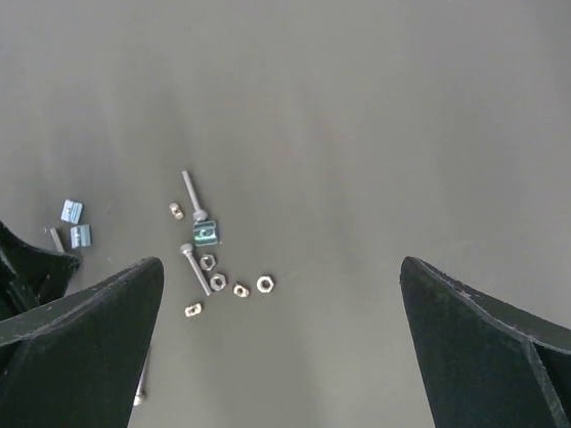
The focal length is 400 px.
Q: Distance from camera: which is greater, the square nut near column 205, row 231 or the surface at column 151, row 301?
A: The square nut near column 205, row 231
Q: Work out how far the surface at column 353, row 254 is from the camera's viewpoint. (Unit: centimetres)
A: Roughly 32.2cm
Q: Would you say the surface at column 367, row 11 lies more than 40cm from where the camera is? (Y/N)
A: N
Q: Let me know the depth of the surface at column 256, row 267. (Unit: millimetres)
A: Roughly 340mm
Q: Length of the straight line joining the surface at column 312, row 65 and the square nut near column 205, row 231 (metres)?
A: Roughly 0.171m
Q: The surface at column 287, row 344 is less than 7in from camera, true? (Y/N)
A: N
